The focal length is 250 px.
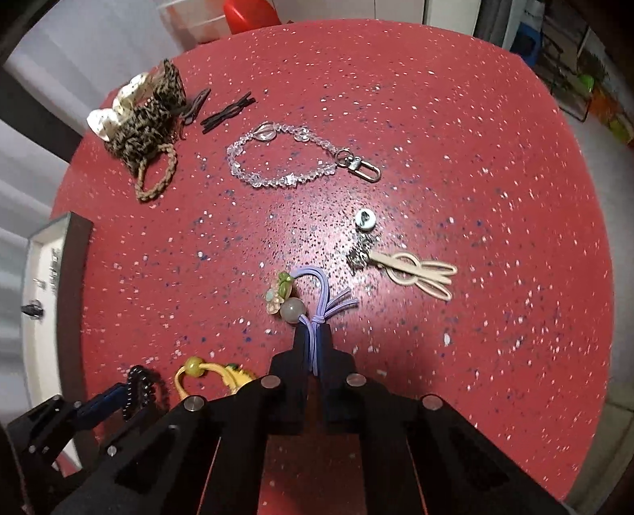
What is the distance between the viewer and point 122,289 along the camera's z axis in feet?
0.515

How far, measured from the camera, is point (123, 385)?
118 mm

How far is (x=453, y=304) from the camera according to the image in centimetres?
12.4

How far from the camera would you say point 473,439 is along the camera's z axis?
1.65 inches

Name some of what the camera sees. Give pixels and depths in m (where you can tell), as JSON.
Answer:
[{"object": "red table", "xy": [437, 136], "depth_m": 0.152}, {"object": "black spiral hair tie", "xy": [140, 388]}, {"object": "purple hair tie", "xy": [316, 305]}, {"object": "silver charm", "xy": [362, 237], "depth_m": 0.140}, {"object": "cream bunny clip", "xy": [416, 271], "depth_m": 0.129}, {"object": "clear bead chain", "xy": [292, 157]}]

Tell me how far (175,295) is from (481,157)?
0.800ft

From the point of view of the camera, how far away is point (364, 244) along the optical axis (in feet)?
0.448

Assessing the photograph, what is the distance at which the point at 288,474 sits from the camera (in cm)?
11.0

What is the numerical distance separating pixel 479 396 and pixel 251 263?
0.165 metres

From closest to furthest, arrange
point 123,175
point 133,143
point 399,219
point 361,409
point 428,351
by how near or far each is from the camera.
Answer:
point 361,409 → point 428,351 → point 399,219 → point 133,143 → point 123,175

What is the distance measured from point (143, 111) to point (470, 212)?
28.8 cm

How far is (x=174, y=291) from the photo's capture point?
0.488ft

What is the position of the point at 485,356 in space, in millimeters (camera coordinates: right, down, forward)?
(102, 58, 114)

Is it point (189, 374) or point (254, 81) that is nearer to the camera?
point (189, 374)

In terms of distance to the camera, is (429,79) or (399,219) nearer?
(399,219)

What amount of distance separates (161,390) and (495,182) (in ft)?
0.937

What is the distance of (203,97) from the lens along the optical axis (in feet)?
0.641

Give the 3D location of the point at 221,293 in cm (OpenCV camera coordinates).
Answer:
(-5.9, 2.2, 14.4)
